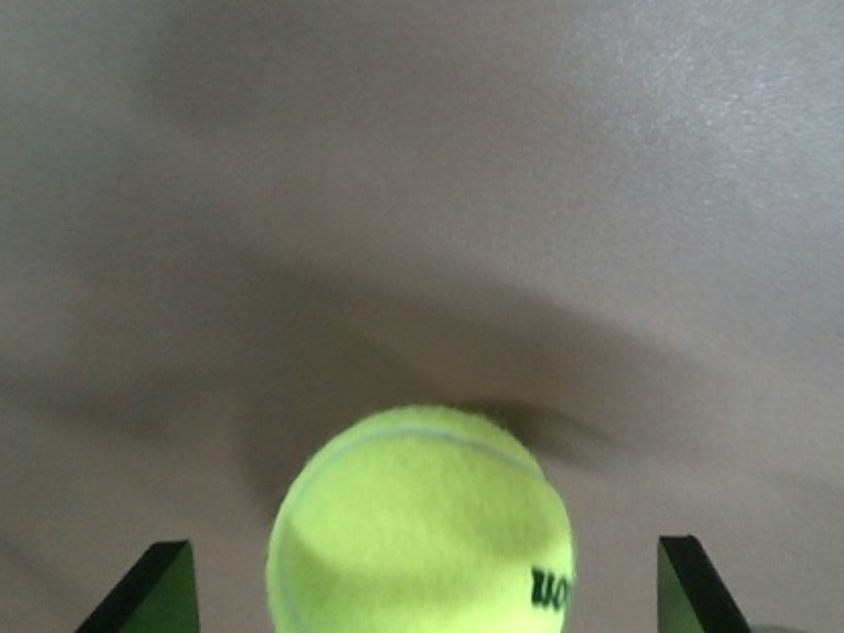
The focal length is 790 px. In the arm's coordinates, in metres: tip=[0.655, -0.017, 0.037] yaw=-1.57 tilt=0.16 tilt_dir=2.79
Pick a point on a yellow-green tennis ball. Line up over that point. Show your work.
Yellow-green tennis ball: pixel (423, 542)
Going straight down, the gripper lands at: (428, 556)
Offset right in the image ≈ 0.001 m
Offset up in the image ≈ 0.012 m
Image right, in the arm's axes = (cos(yaw), sin(yaw)) = (cos(-1.57), sin(-1.57)) = (0.001, -1.000)
Image up, in the arm's axes = (-sin(yaw), cos(yaw)) = (1.000, 0.001)
Move = offset right × image right + offset up × image up = 0.001 × (0.001, -1.000) + 0.012 × (1.000, 0.001) = (0.012, -0.001) m
Target = tip + move = (0.655, -0.017) + (0.012, -0.001) = (0.667, -0.018) m
Distance to move = √(0.012² + (-0.001)²) = 0.012 m
Lined up before moving (within 0.02 m)? 0.012 < 0.02, so yes
